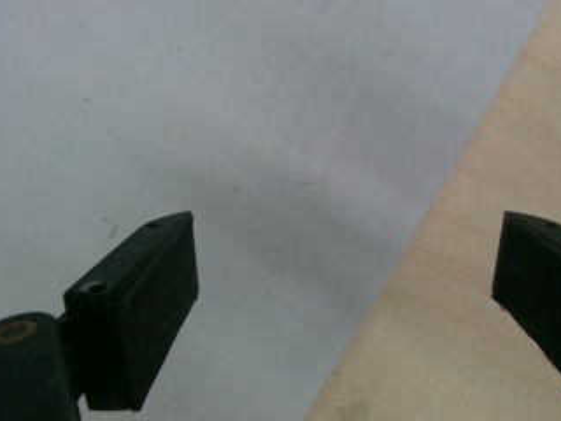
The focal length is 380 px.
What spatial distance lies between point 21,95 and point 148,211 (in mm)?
71

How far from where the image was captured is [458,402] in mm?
161

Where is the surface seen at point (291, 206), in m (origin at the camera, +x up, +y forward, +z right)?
(0.002, 0.148, 0.005)

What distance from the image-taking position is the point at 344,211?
145mm

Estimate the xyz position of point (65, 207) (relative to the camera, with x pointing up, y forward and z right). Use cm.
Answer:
(0.1, 16.1, -8.7)

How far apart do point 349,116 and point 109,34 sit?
0.333ft

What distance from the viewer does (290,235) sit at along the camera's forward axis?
14.9cm

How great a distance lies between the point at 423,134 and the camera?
14.1 cm

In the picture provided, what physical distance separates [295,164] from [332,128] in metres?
0.019

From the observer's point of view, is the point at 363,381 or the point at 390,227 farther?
the point at 363,381

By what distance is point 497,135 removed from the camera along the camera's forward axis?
0.507 ft

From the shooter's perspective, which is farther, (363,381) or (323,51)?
(363,381)

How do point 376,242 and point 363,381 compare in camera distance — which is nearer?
point 376,242

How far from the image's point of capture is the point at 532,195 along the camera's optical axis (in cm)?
15.3

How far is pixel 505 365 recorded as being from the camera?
0.516ft

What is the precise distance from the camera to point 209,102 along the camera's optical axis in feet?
0.498

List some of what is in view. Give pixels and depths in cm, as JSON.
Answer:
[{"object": "wooden table", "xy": [554, 132], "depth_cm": 15.1}]

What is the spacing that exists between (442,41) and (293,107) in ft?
0.202
